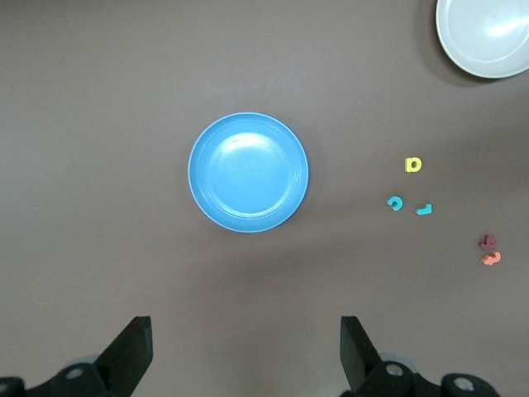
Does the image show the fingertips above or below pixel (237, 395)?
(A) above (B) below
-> A
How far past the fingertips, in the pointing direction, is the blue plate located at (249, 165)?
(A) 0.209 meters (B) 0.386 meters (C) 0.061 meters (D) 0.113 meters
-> B
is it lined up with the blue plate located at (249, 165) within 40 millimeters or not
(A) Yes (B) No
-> B
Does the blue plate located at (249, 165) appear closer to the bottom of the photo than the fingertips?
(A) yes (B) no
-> B
